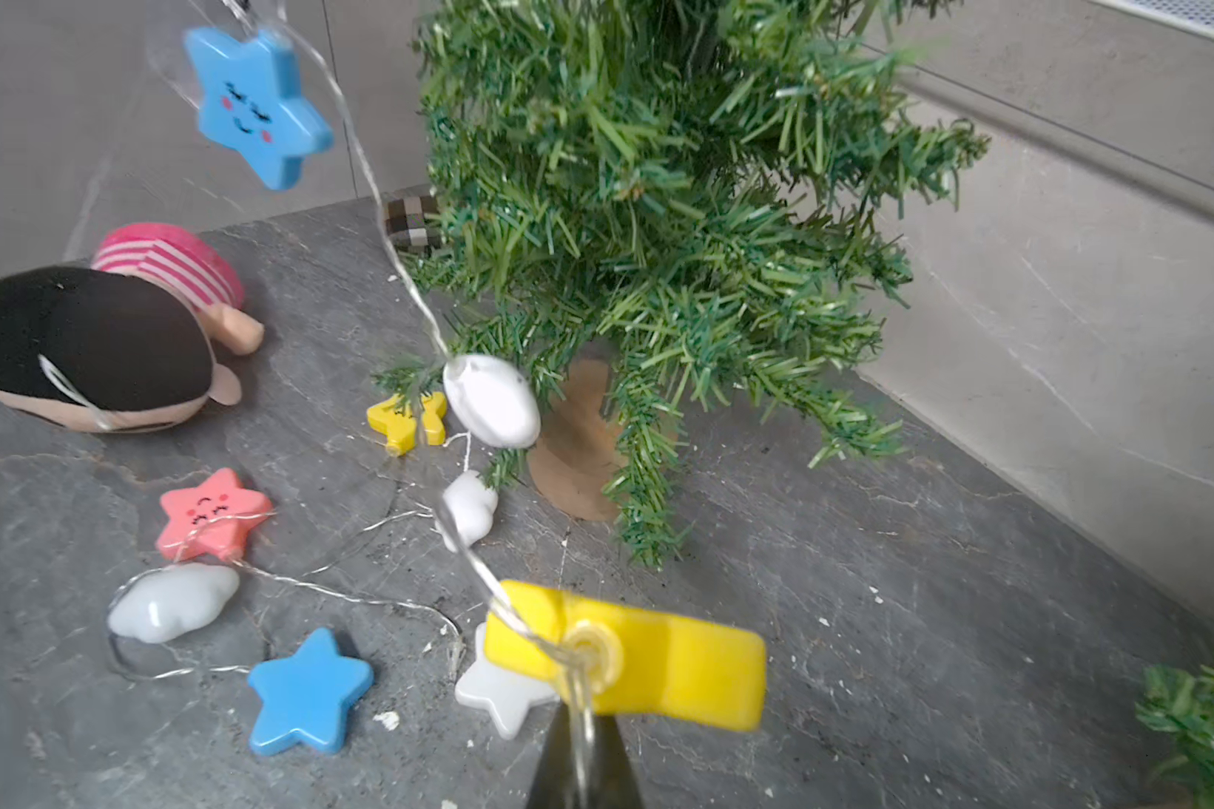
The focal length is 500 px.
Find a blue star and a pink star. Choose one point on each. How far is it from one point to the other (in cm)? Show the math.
Blue star: pixel (261, 118), depth ≈ 21.1 cm
Pink star: pixel (197, 506), depth ≈ 30.1 cm
Difference across the image ≈ 19.2 cm
Depth difference = 30.1 − 21.1 = 9.0 cm
Straight-line distance = √(difference across the image² + depth difference²) = √(19.2² + 9.0²) = 21.2 cm
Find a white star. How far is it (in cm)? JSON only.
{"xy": [498, 691], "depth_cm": 28.1}
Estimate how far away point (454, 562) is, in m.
0.323
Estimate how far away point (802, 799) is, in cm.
27.4
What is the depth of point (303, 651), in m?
0.265
